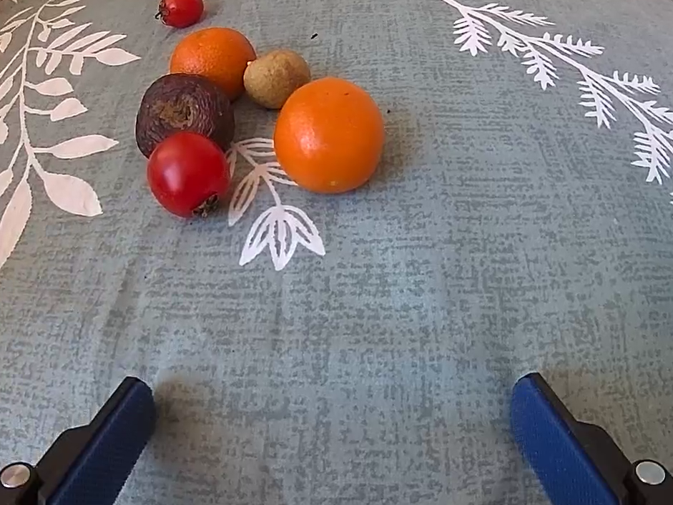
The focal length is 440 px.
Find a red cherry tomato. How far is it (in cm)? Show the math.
Position in the image: (187, 172)
Edge pixels: (166, 208), (208, 139)
Span in pixels = √((208 - 166)² + (208 - 139)²) = 81 px
Physical span ≈ 2.7 cm
Distance from the camera = focal length × physical span / span in pixels = 440 × 2.7 / 81 = 14.7 cm
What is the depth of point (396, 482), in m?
0.10
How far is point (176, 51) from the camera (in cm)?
17.2
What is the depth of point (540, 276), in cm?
12.6
